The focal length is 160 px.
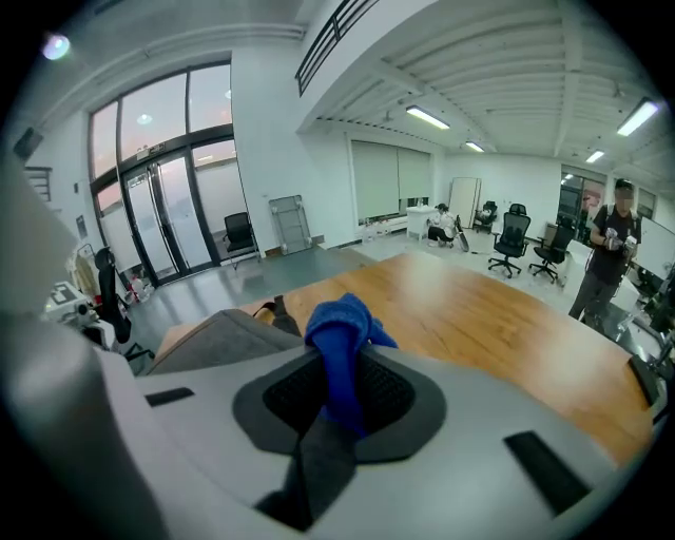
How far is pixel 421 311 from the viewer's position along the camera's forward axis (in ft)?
1.187

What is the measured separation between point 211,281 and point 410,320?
3.262 metres

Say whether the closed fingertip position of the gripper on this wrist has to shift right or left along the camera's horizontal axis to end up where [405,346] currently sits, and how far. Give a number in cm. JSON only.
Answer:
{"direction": "right", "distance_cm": 14.2}

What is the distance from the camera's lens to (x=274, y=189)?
9.454ft

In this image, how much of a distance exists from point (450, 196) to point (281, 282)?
6315 millimetres

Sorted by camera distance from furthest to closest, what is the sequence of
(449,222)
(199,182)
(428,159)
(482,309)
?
(428,159) > (449,222) > (199,182) > (482,309)

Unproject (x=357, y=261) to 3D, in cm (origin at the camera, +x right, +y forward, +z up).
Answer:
(32.6, 274.7, 6.9)

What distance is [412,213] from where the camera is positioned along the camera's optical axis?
3.822 m

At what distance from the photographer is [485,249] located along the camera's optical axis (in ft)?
10.019

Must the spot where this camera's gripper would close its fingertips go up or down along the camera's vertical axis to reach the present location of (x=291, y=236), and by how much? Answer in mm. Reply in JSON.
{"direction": "up", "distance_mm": 634}

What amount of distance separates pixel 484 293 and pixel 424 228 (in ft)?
13.246

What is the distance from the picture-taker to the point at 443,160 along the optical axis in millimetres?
4699

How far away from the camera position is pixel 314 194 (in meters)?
3.266

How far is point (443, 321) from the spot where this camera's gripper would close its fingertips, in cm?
34.2

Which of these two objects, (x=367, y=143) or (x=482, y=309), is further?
(x=367, y=143)

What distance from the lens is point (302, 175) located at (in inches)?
118.84

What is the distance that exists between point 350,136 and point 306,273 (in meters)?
3.366

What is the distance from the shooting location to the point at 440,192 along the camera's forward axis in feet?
16.574

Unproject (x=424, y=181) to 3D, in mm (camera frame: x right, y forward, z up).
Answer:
(3089, 4932, 2978)

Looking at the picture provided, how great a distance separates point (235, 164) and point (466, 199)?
6730mm

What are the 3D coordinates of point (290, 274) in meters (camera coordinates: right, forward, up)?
(-0.749, 2.443, -0.153)

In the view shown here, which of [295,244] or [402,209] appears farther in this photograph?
[402,209]

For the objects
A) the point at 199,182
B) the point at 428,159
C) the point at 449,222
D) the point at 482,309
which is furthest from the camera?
the point at 428,159

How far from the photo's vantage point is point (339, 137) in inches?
120.41

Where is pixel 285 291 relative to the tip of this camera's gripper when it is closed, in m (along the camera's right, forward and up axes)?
(-0.693, 1.925, -0.299)

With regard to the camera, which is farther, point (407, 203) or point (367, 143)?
point (407, 203)

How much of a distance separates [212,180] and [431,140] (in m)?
6.311
